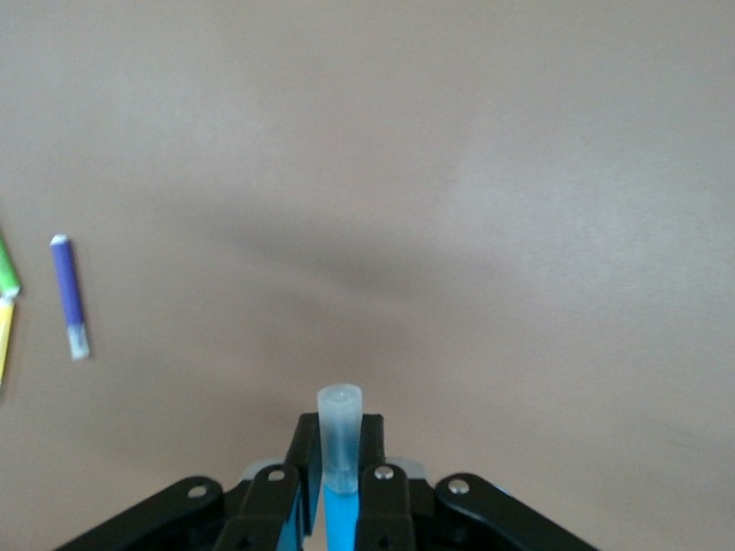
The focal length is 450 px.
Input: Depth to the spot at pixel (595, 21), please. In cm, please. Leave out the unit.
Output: 34.6
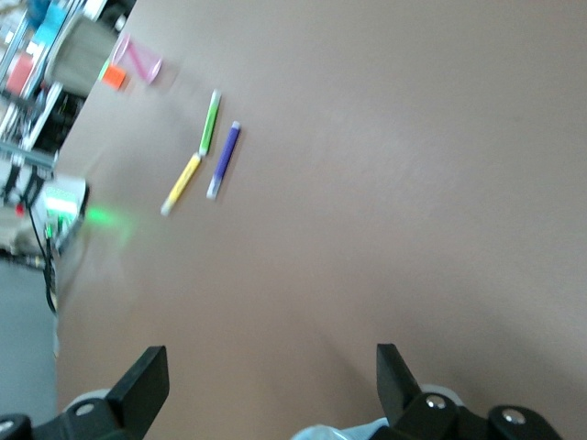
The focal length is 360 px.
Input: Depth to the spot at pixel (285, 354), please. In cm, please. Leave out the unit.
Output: 39.3
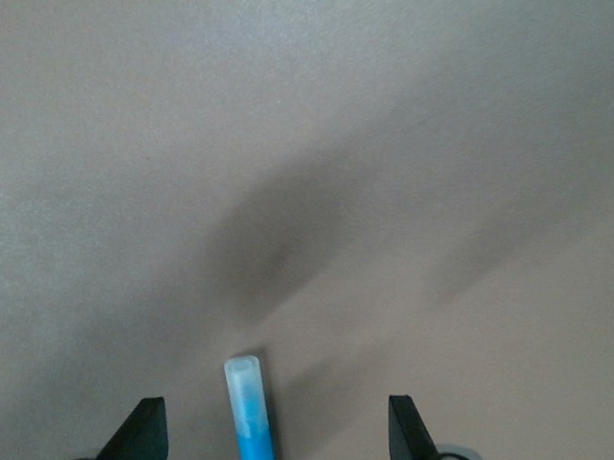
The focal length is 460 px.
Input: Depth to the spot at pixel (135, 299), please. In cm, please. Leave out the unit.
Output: 19.1
